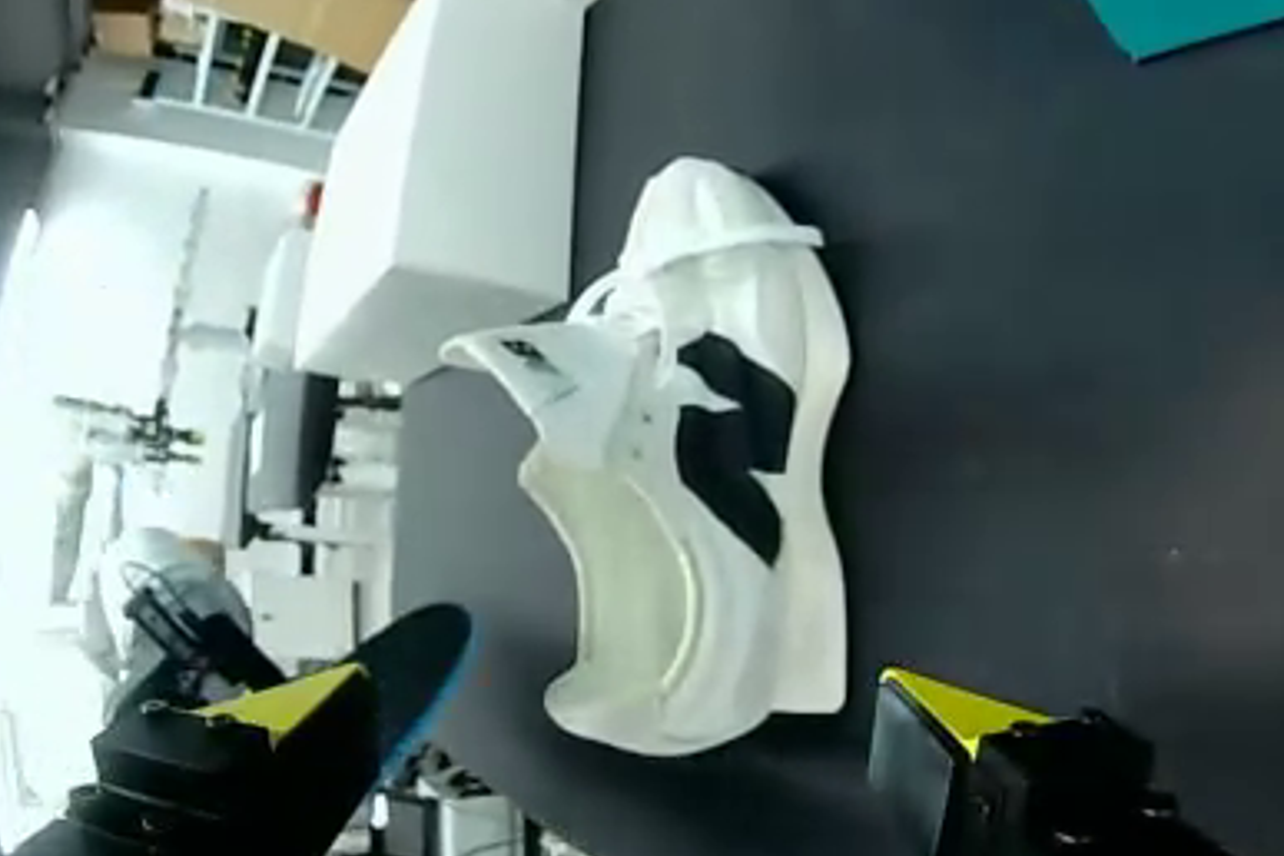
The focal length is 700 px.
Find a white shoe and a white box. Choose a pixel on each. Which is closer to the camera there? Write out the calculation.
White shoe: pixel (678, 399), depth ≈ 28.0 cm
White box: pixel (442, 233), depth ≈ 46.0 cm
Comparison: 28.0 < 46.0
Answer: white shoe
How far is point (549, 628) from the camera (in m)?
0.50
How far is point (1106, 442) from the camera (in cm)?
20.8
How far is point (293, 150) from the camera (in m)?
4.33
